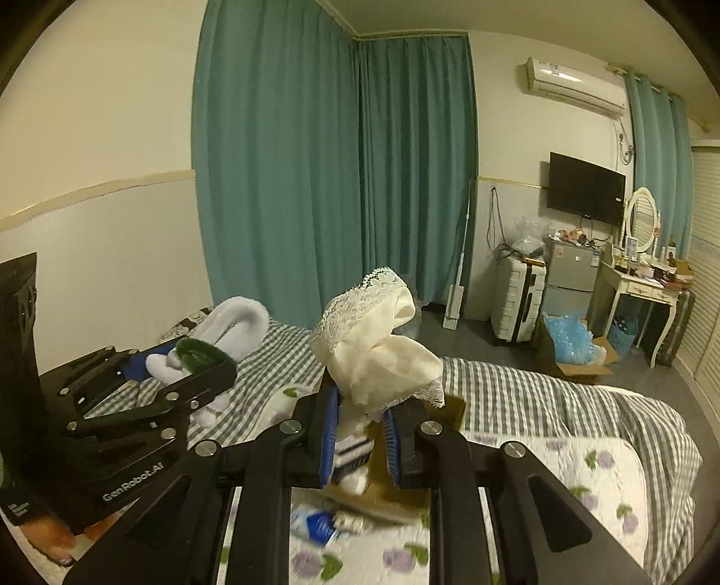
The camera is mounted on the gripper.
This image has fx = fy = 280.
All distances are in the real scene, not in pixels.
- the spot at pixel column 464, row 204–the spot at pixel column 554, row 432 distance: 1.92 m.
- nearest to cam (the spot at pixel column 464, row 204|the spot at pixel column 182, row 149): The spot at pixel column 182, row 149.
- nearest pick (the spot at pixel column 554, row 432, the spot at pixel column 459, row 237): The spot at pixel column 554, row 432.
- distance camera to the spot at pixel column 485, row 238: 1.93 m.
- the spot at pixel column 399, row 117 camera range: 1.83 m.
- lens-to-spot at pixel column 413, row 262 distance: 2.24 m.
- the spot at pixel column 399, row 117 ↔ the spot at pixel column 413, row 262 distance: 1.21 m.
